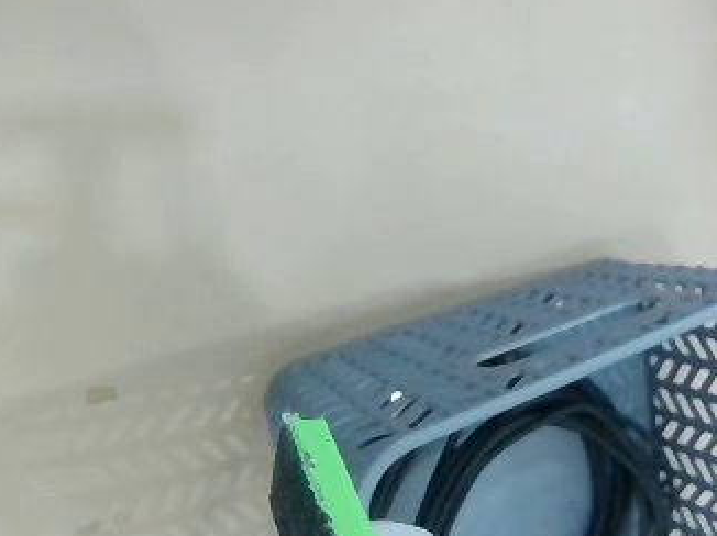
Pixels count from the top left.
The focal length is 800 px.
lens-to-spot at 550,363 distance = 26.0 cm.
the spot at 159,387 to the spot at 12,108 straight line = 12.6 cm.
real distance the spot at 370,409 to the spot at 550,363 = 6.2 cm.
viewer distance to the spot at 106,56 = 29.2 cm.
